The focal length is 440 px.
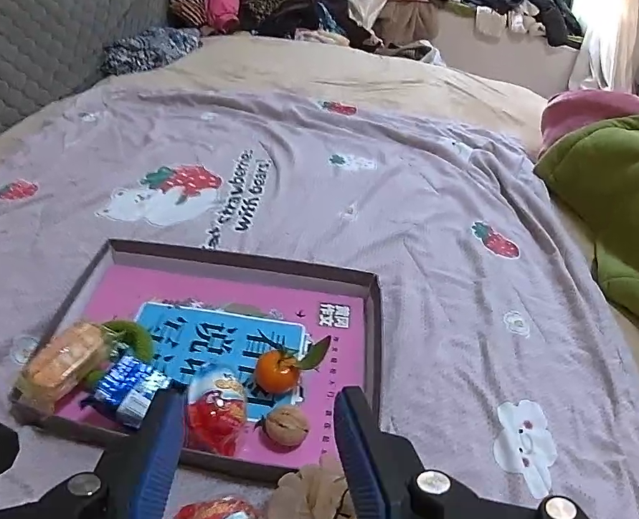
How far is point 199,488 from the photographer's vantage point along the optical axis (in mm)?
285

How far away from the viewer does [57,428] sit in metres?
0.29

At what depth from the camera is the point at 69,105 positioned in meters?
0.82

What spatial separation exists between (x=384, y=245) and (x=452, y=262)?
88 mm

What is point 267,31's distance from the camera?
1663mm

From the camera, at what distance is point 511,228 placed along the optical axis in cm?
60.8

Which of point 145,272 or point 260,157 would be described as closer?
point 145,272

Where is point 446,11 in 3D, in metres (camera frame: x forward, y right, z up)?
(2.286, 0.805, 1.489)

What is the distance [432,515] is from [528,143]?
3.411 feet

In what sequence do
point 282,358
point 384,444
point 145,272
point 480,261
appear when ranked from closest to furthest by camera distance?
1. point 384,444
2. point 282,358
3. point 145,272
4. point 480,261

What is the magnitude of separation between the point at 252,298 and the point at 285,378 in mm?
119

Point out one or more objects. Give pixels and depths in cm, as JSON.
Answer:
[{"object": "crumpled tan scrap", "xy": [319, 508], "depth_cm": 23.5}]

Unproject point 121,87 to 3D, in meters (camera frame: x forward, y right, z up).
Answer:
(0.942, -0.469, 0.432)

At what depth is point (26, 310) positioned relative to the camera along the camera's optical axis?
38.6 centimetres

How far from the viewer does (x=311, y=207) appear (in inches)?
23.20

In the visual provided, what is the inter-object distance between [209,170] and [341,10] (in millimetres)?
1748

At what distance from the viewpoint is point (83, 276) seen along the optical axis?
1.348 feet

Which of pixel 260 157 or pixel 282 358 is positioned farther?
pixel 260 157
